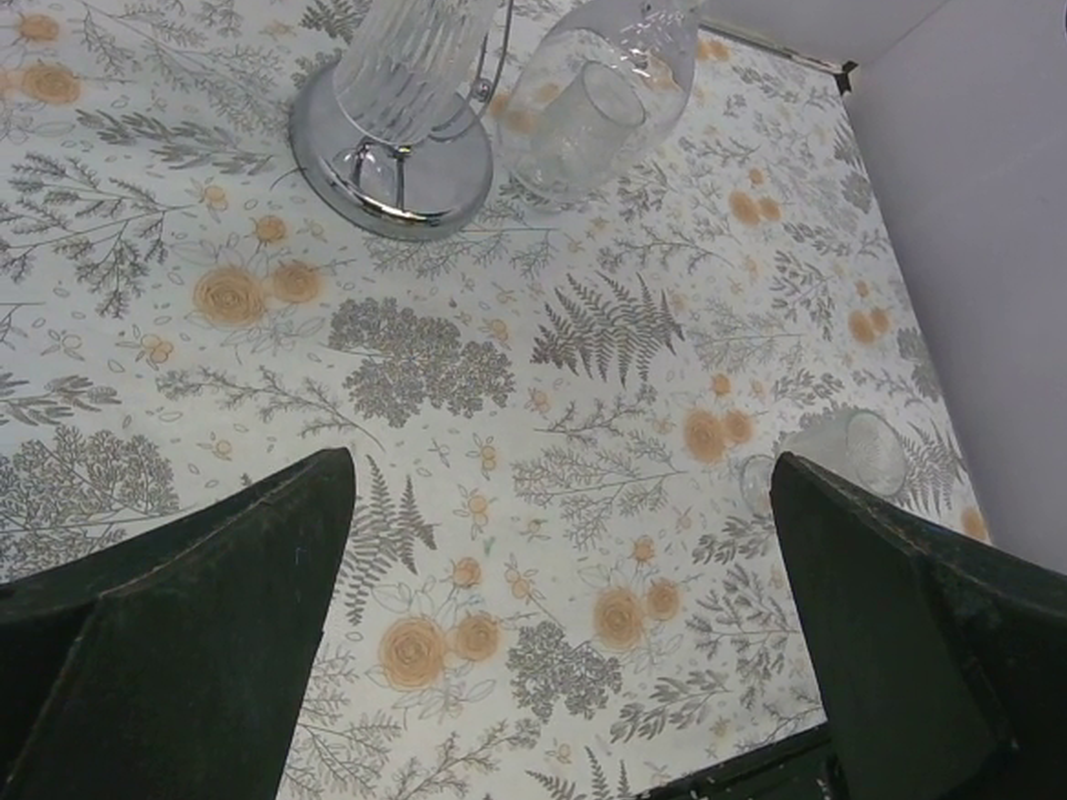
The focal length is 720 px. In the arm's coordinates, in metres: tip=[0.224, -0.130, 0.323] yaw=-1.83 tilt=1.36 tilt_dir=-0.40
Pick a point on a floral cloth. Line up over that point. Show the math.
Floral cloth: pixel (561, 632)
Going straight down, the gripper lands at: (268, 622)
Error right in the image ≈ 0.182 m
Error up in the image ≈ 0.006 m
Image right, in the arm's axes = (cos(yaw), sin(yaw)) = (cos(-1.83), sin(-1.83)) = (-0.256, -0.967)
Image up, in the arm's axes = (-sin(yaw), cos(yaw)) = (0.967, -0.256)
Move = error right × image right + error up × image up = 0.182 × (-0.256, -0.967) + 0.006 × (0.967, -0.256) = (-0.041, -0.178) m
New position = tip + move = (0.224, -0.130) + (-0.041, -0.178) = (0.183, -0.308) m
Distance to move = √((-0.041)² + (-0.178)²) = 0.183 m
Lined up before moving (within 0.02 m)? 0.183 ≥ 0.02, so no
